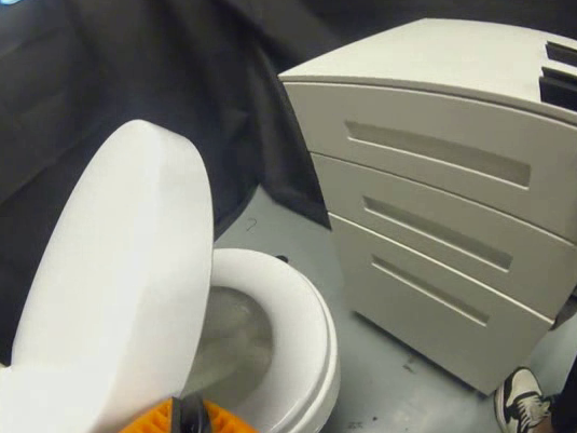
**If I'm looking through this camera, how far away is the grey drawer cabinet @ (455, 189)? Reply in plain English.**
Relative to the camera, the grey drawer cabinet @ (455, 189) sits at a depth of 0.321m.

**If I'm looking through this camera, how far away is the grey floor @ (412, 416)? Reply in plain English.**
Relative to the camera, the grey floor @ (412, 416) sits at a depth of 0.506m.

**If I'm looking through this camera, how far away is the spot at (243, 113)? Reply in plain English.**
Relative to the camera, the spot at (243, 113) sits at a depth of 1.155m.

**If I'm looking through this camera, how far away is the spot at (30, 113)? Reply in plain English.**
Relative to the camera, the spot at (30, 113) sits at a depth of 0.722m.

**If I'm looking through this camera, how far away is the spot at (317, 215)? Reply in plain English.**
Relative to the camera, the spot at (317, 215) sits at a depth of 1.070m.

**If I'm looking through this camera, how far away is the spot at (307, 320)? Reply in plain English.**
Relative to the camera, the spot at (307, 320) sits at a depth of 0.317m.

